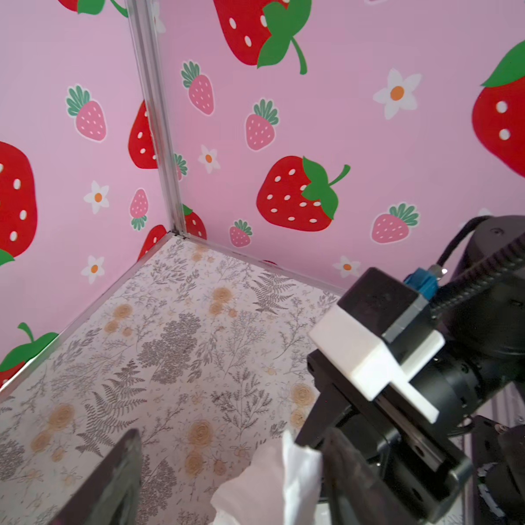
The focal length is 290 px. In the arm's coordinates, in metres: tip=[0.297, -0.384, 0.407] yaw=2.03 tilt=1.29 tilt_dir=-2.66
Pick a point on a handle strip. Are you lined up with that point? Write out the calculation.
Handle strip: pixel (276, 477)
Spot straight below the gripper: below the picture
Offset right in the picture ≈ 0.013 m
Offset up in the picture ≈ -0.012 m (as if seen from straight overhead; perspective puts the point's pixel above the landing spot)
Picture right, in the arm's axes = (cos(yaw), sin(yaw)) = (cos(2.03), sin(2.03)) = (-0.443, 0.896)
Picture up, in the arm's axes = (-sin(yaw), cos(yaw)) = (-0.896, -0.443)
Move = offset right * picture right + offset up * picture up = 0.013 * (-0.443, 0.896) + (-0.012) * (-0.896, -0.443) = (0.005, 0.017) m
Target = tip + move = (0.297, -0.384) + (0.005, 0.017) = (0.302, -0.367) m
Length of the move = sqrt(0.005^2 + 0.017^2) = 0.018 m
Lined up (within 0.02 m)? 0.018 < 0.02, so yes
